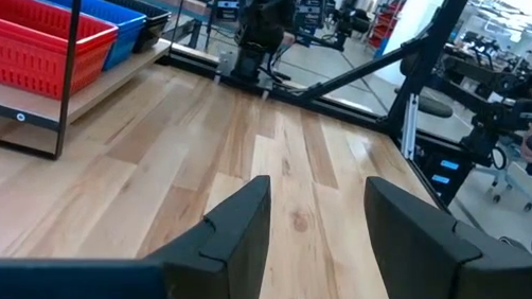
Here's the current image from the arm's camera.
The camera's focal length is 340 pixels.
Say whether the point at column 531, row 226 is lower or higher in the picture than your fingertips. The point at column 531, row 226 is lower in the picture.
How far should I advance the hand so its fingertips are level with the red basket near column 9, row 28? The red basket near column 9, row 28 is 236 millimeters ahead.
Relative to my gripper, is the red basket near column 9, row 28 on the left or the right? I'm going with left.
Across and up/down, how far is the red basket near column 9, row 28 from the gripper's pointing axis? Move the gripper 278 millimeters left and 40 millimeters up.
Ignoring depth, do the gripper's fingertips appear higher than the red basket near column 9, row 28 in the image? No.
